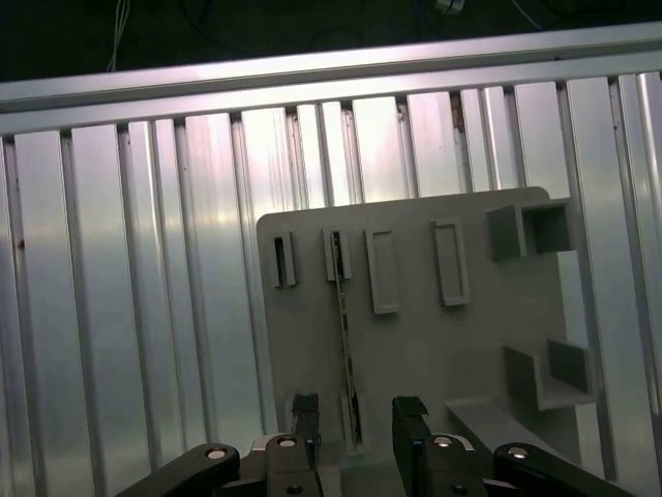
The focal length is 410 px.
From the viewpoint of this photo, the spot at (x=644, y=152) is 30 centimeters away.
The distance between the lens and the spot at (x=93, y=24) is 110 centimeters.
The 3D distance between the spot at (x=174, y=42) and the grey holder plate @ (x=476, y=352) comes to 116 centimeters.
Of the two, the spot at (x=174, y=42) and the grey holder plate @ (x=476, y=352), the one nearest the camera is the grey holder plate @ (x=476, y=352).
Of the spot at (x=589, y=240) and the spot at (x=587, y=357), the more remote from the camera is the spot at (x=589, y=240).
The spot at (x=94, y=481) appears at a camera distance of 28 centimeters.
